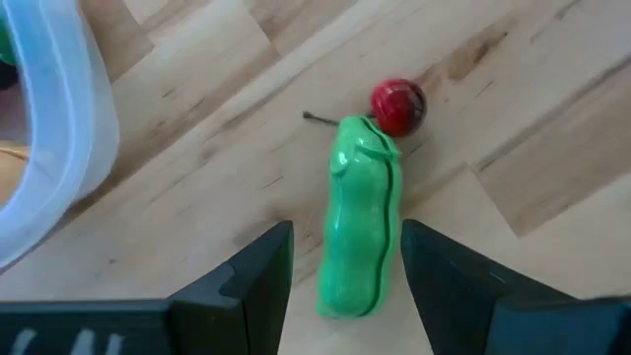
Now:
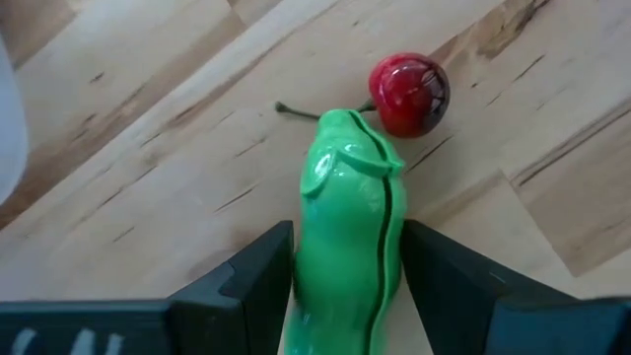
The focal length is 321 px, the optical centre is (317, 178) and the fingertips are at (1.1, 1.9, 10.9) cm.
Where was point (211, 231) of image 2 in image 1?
[255, 206]
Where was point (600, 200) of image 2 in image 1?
[535, 182]
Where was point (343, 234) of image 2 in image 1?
[359, 201]
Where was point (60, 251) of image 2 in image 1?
[135, 223]
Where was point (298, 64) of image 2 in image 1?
[320, 84]
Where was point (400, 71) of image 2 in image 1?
[392, 91]
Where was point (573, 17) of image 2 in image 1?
[513, 54]
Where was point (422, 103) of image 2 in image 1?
[408, 113]
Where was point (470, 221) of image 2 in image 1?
[444, 198]
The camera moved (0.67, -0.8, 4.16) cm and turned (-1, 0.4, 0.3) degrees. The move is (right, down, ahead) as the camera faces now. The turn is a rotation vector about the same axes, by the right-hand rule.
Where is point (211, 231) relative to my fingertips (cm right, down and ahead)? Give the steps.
In image 1: (255, 206)
Lens distortion: small
Without the rotation = (255, 206) rotated by (1, -0.4, -0.3) degrees = (253, 201)
Shift in x = 253 - 211 = 42 px
Pixels from centre = 253 - 317 = -64 px
Depth = (focal length * move right - pixels from centre * move ahead) / shift = (321 * 0.67 - (-64) * 4.16) / 42 = (215.07 - (-266.24)) / 42 = 481.31 / 42 = 11.5 cm
Right of the camera = (x - centre x) * depth / focal length = (211 - 317) * 11.5 / 321 = -3.8 cm
Down from the camera = (y - centre y) * depth / focal length = (231 - 178) * 11.5 / 321 = 1.9 cm
From the fingertips = (right, down, depth) - fingertips = (-3.8, 1.9, 11.5) - (1.1, 1.9, 10.9) = (-4.9, 0.0, 0.6) cm
Between the fingers? maybe
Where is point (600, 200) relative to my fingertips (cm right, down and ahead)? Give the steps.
In image 1: (535, 182)
Lens distortion: small
Without the rotation = (535, 182) rotated by (1, -0.4, -0.3) degrees = (532, 175)
Shift in x = 532 - 600 = -68 px
Pixels from centre = 532 - 317 = 215 px
Depth = (focal length * move right - pixels from centre * move ahead) / shift = (321 * 0.67 - 215 * 4.16) / (-68) = (215.07 - 894.4) / (-68) = -679.33 / (-68) = 10.0 cm
Right of the camera = (x - centre x) * depth / focal length = (600 - 317) * 10.0 / 321 = 8.8 cm
Down from the camera = (y - centre y) * depth / focal length = (200 - 178) * 10.0 / 321 = 0.7 cm
From the fingertips = (right, down, depth) - fingertips = (8.8, 0.7, 10.0) - (1.1, 1.9, 10.9) = (7.7, -1.2, -0.9) cm
Between the fingers? no
